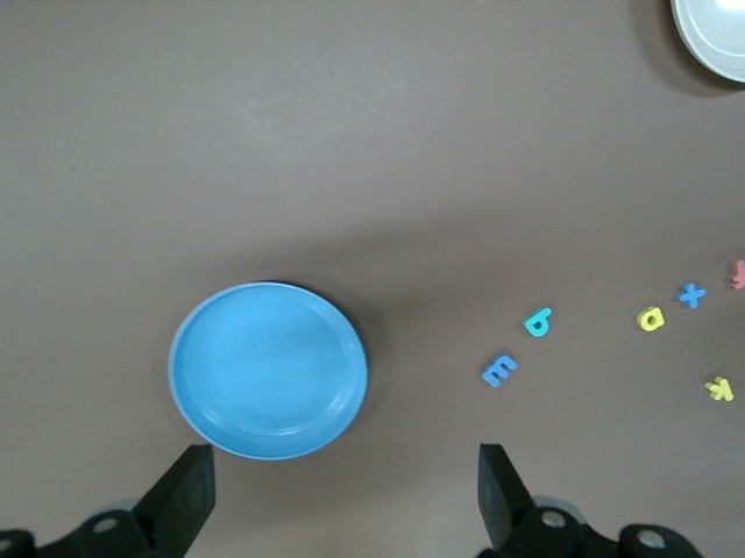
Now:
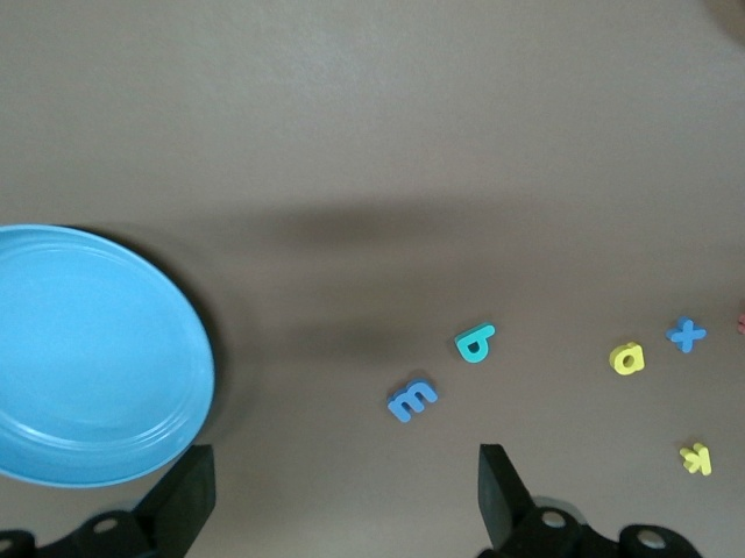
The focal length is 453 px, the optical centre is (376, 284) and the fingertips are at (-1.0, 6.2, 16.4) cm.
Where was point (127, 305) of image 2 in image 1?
[301, 328]
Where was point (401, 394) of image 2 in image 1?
[490, 366]
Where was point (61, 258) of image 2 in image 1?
[258, 303]
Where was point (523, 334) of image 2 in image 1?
[571, 310]
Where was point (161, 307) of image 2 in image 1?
[322, 325]
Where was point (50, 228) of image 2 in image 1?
[252, 284]
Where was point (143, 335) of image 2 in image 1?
[312, 347]
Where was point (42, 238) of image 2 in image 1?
[248, 292]
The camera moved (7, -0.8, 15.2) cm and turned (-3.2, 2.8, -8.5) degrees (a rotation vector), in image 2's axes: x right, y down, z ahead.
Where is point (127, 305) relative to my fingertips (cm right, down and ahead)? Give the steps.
In image 1: (301, 328)
Lens distortion: small
Without the rotation = (301, 328) rotated by (3.2, -2.8, 8.5) degrees = (275, 290)
Shift in x = 275 − 127 = 148 px
Pixels from centre = 275 − 376 = -101 px
Depth = (focal length × move right − pixels from centre × move ahead) ÷ shift = (453 × 7 − (-101) × 15.2) ÷ 148 = (3171 − (-1535.2)) ÷ 148 = 4706.2 ÷ 148 = 31.8 cm
Right of the camera = (x − centre x) × depth ÷ focal length = (127 − 376) × 31.8 ÷ 453 = -17.5 cm
Down from the camera = (y − centre y) × depth ÷ focal length = (305 − 284) × 31.8 ÷ 453 = 1.5 cm
From the fingertips = (right, down, depth) − fingertips = (-17.5, 1.5, 31.8) − (-1.0, 6.2, 16.4) = (-16.5, -4.7, 15.4) cm
Is that point where the fingertips would close? no
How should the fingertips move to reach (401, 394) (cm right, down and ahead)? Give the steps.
In image 1: (490, 366)
Lens distortion: small
Without the rotation = (490, 366) rotated by (3.2, -2.8, 8.5) degrees = (455, 353)
Shift in x = 455 − 401 = 54 px
Pixels from centre = 455 − 376 = 79 px
Depth = (focal length × move right − pixels from centre × move ahead) ÷ shift = (453 × 7 − 79 × 15.2) ÷ 54 = (3171 − 1200.8) ÷ 54 = 1970.2 ÷ 54 = 36.5 cm
Right of the camera ≈ 2.1 cm
Down from the camera ≈ 9.0 cm
From the fingertips = (right, down, depth) − fingertips = (2.1, 9.0, 36.5) − (-1.0, 6.2, 16.4) = (3.1, 2.8, 20.1) cm
Is that point where the fingertips would close? no
